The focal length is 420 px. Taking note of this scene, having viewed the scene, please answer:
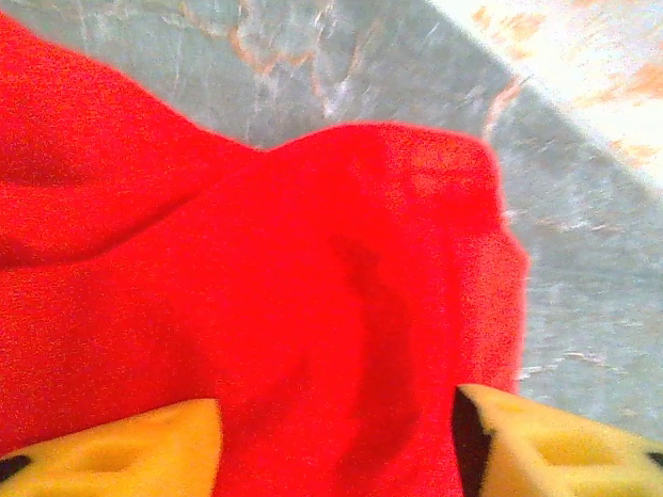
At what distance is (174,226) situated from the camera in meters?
0.092

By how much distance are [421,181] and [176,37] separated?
3.08 inches

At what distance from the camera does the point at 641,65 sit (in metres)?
0.192

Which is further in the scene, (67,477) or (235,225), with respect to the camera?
(235,225)

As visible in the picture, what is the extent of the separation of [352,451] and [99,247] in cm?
8.2

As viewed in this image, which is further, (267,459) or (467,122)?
(467,122)

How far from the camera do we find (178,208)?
0.309 ft

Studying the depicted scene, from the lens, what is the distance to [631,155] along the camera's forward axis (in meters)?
0.240

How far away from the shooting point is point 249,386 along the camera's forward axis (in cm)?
9.9

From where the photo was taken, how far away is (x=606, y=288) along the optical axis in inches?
9.08

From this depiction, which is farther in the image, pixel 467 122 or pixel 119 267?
pixel 467 122

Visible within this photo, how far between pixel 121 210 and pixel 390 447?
9.2 cm

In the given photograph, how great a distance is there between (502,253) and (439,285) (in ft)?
0.166

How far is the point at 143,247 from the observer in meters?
0.090

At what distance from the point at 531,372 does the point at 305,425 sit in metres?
0.130

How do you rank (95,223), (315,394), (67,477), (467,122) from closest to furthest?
(67,477) < (95,223) < (315,394) < (467,122)

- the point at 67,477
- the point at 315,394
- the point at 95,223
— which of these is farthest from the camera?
the point at 315,394

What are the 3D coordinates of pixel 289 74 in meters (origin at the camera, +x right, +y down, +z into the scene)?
(-0.012, -0.049, 0.118)

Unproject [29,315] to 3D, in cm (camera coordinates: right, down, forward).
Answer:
(-5.8, 1.3, 7.9)

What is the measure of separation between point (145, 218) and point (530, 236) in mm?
161

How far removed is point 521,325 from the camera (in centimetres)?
18.3

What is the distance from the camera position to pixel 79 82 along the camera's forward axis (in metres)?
0.088

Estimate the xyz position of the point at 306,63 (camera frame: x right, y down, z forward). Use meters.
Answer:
(-0.007, -0.053, 0.121)
